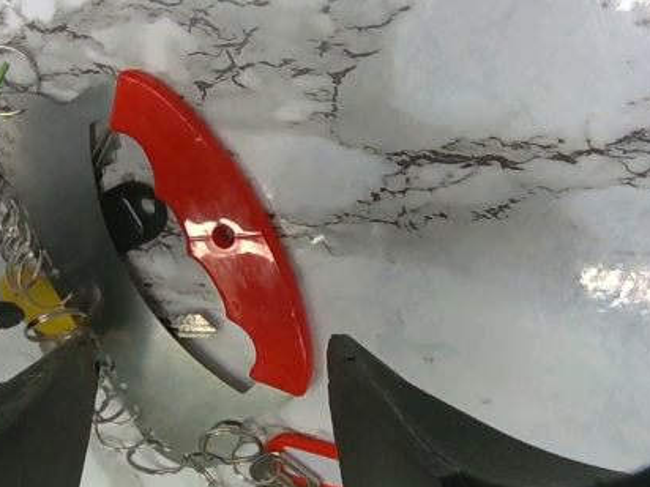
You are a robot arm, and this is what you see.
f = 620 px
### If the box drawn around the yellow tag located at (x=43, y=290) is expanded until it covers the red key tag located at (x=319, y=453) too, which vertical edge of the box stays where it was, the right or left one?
left

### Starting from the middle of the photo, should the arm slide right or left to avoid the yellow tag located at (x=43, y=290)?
right

